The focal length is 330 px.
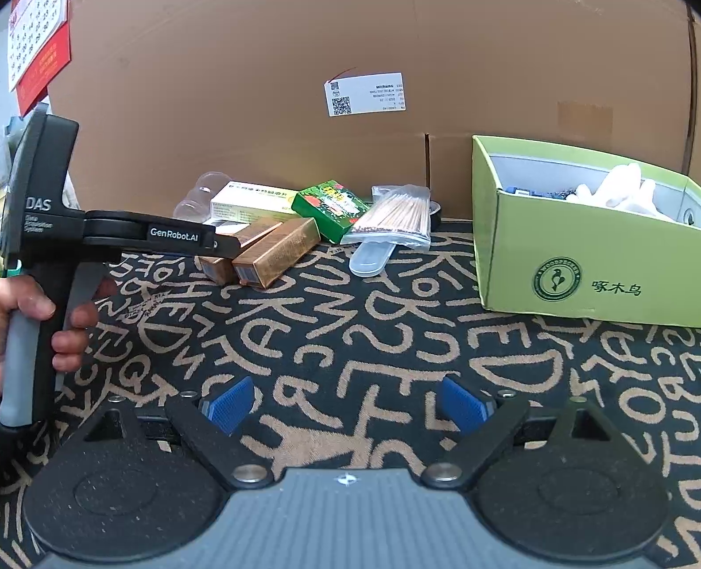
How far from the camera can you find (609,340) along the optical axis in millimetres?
174

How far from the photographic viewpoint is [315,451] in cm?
14.4

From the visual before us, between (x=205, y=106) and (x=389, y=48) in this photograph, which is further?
(x=205, y=106)

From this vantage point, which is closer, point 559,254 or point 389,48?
point 559,254

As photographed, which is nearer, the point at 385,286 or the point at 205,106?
the point at 385,286

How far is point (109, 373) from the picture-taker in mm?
191

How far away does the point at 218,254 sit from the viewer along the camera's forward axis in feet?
0.684

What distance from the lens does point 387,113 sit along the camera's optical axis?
30.0 centimetres

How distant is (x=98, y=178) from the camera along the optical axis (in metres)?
0.440

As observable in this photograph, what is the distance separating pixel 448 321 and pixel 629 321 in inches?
5.85

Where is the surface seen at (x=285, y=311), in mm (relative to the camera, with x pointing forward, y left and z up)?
(233, 47, -19)

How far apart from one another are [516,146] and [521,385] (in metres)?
0.232

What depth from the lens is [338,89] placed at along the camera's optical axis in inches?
11.59

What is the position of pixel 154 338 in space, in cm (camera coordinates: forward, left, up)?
(22.0, 15.1, -4.1)

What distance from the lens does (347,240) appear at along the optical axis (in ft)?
0.971

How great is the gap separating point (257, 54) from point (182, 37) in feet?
0.384

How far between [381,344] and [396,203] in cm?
16.8

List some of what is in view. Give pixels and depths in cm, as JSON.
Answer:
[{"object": "green open box", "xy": [586, 263], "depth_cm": 16.9}]
